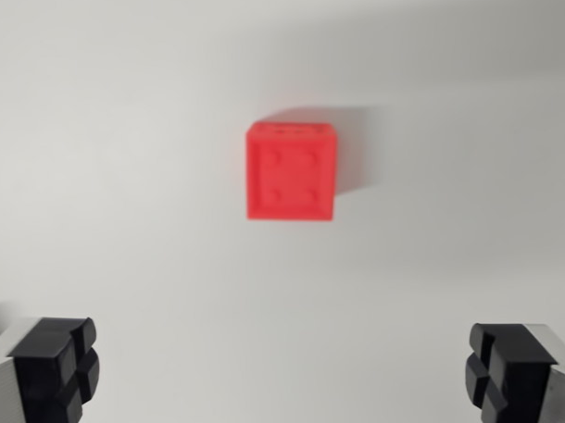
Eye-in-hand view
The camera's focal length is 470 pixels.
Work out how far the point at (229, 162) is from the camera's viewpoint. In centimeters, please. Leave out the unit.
33.2
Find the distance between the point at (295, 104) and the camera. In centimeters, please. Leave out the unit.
31.9
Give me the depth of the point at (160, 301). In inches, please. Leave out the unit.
14.4
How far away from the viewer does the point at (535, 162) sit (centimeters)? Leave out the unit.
32.6
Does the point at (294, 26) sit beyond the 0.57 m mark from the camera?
nope
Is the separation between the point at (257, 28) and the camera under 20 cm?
nope
